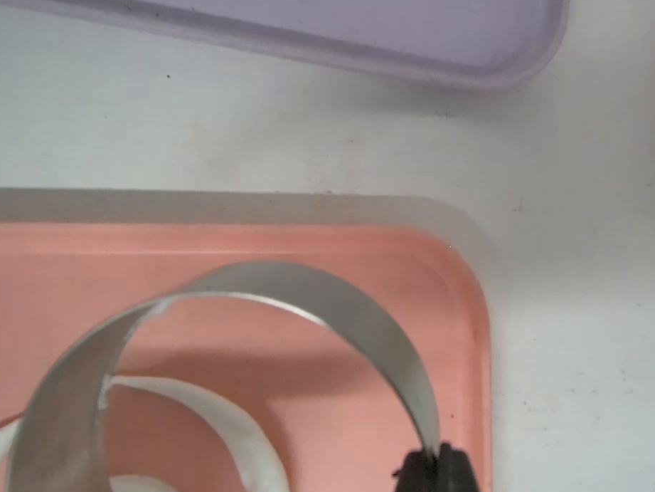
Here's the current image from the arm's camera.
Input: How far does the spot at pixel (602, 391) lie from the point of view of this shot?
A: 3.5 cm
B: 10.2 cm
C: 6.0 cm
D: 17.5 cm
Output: D
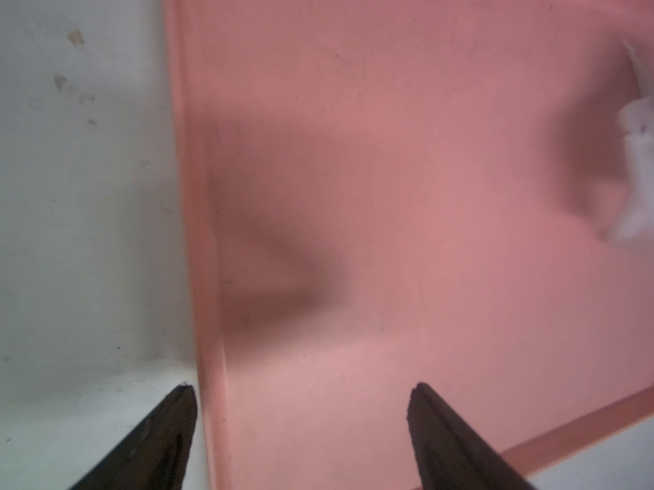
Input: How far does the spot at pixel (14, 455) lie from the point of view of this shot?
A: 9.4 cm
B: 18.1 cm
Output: A
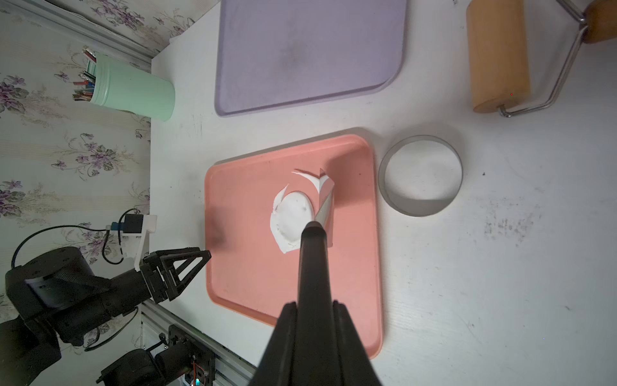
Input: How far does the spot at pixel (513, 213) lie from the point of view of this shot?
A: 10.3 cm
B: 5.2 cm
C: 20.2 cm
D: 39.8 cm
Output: C
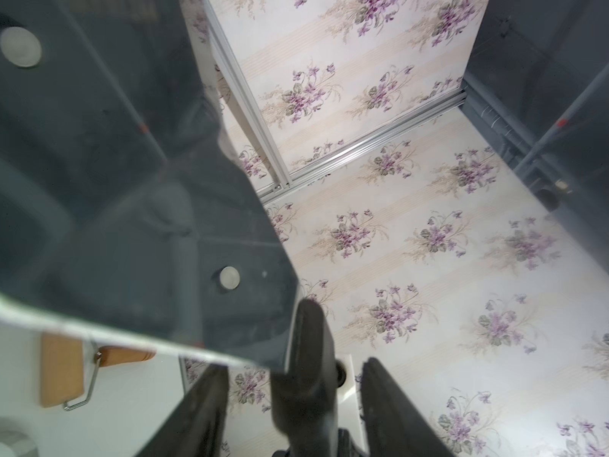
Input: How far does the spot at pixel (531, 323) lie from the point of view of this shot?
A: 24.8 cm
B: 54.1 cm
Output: B
